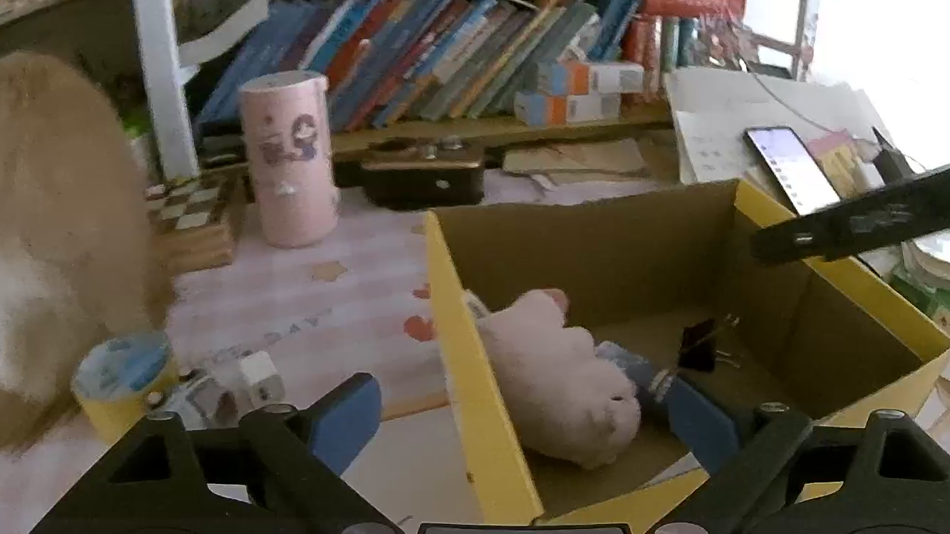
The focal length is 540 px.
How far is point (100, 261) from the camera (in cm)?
30.1
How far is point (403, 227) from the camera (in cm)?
53.8
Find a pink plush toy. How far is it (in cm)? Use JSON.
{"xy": [570, 404], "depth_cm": 27.3}
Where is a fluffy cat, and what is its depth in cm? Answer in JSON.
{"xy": [69, 285], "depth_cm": 27.0}
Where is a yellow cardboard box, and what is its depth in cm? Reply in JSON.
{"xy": [825, 339], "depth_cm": 30.7}
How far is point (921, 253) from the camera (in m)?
0.41
